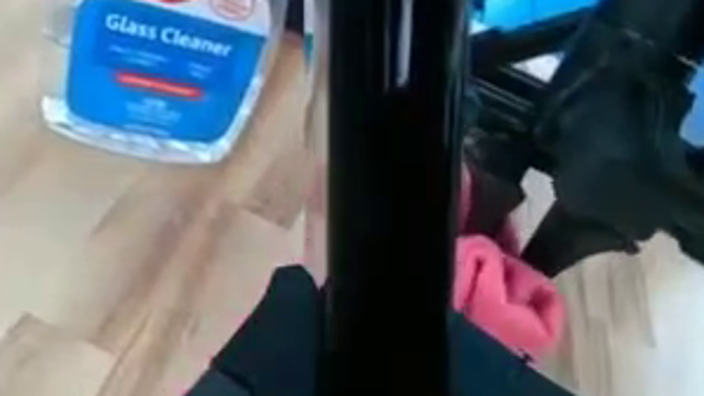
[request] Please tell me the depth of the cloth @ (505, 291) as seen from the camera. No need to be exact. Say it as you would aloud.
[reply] Thirty-nine centimetres
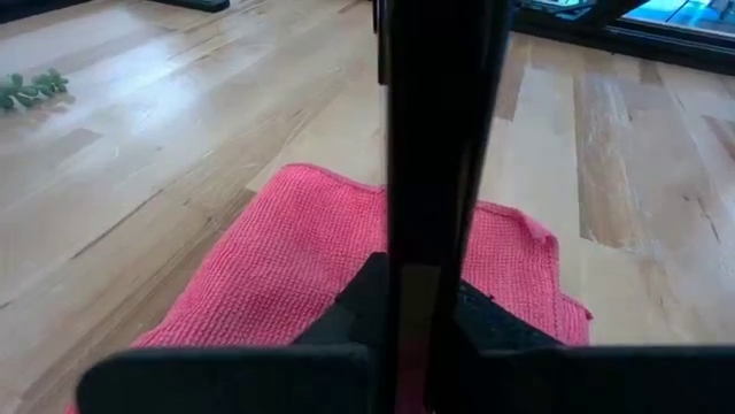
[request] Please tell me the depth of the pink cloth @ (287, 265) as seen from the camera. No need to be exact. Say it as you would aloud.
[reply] Sixteen centimetres
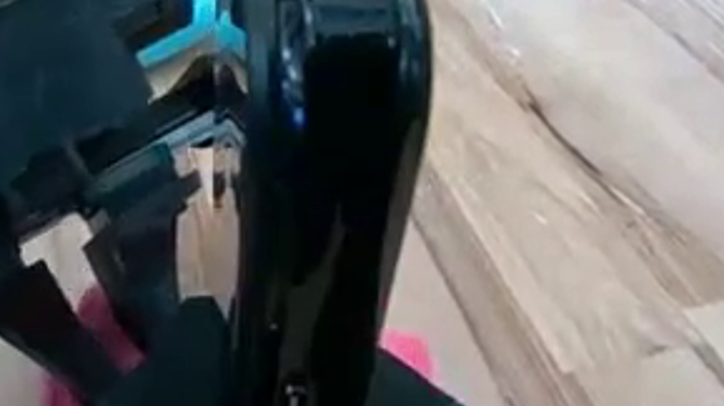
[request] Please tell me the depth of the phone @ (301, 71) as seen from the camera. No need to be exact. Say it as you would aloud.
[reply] Five centimetres
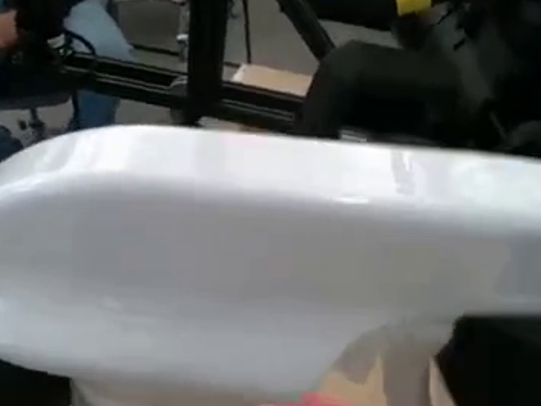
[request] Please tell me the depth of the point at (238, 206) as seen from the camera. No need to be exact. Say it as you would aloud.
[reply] Six centimetres
